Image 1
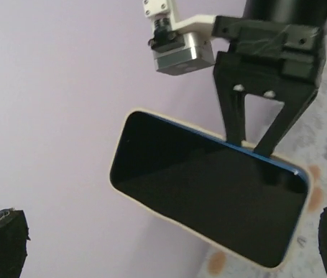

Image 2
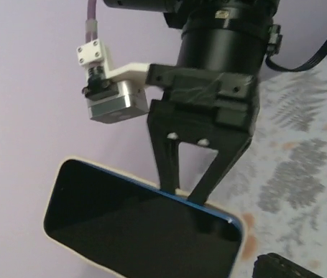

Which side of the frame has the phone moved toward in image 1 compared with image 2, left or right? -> Right
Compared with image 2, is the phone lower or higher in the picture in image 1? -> Higher
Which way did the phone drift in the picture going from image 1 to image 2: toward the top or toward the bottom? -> Toward the bottom
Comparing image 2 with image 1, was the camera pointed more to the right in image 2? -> Yes
